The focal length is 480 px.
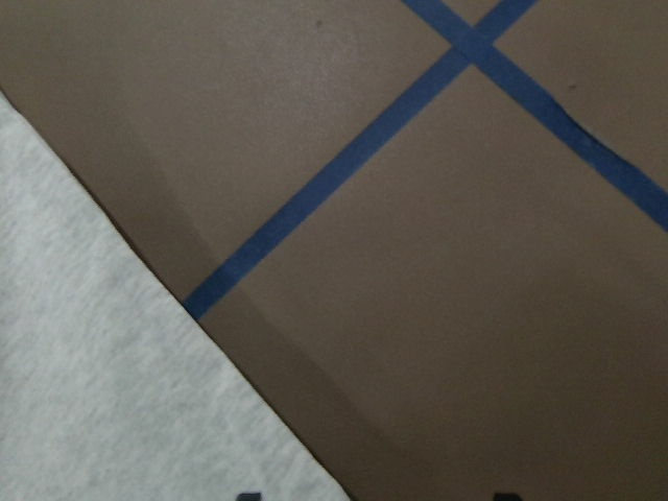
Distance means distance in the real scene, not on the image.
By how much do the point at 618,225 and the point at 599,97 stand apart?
0.046 m

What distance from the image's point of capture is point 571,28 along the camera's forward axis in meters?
0.175

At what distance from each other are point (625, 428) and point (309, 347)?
10.7cm

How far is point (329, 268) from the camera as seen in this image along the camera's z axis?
0.180 metres

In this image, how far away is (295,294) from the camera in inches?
7.12

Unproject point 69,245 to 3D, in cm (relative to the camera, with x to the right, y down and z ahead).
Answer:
(-10.7, -0.1, 19.4)

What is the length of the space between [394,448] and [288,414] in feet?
0.128

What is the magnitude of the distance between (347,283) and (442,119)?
2.77 inches

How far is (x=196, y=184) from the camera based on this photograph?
0.195 metres

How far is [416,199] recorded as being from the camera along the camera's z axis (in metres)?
0.177

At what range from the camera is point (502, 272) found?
16.8cm

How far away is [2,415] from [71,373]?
0.119 ft

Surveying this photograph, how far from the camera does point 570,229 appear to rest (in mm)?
166

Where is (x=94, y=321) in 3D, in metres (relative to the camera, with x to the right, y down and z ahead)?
(-0.095, 0.029, 0.190)

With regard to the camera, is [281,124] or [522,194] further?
[281,124]

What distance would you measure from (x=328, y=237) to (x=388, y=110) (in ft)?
0.177

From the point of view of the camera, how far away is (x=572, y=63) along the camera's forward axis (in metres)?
0.174

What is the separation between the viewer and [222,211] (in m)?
0.191

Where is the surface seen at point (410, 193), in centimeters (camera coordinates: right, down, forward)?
(2.8, -2.0, 17.8)

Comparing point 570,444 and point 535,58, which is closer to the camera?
point 570,444
